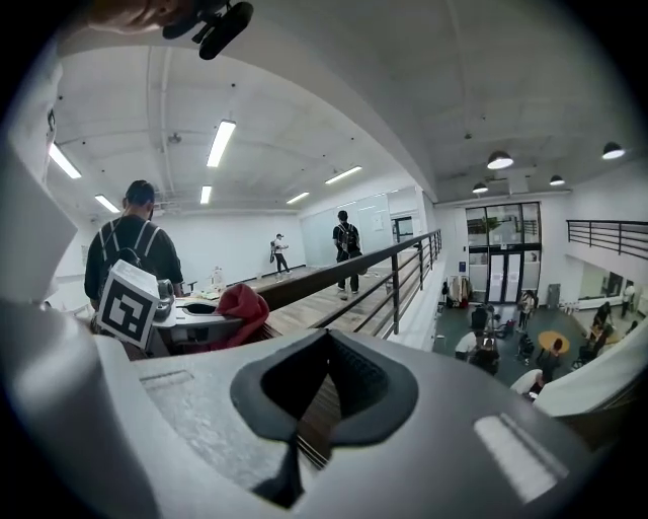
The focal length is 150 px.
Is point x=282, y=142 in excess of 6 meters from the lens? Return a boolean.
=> false
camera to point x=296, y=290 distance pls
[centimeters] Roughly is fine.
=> 54
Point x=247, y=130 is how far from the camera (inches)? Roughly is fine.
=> 92
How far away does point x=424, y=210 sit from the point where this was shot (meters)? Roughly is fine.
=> 3.56
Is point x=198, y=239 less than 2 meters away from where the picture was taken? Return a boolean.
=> false
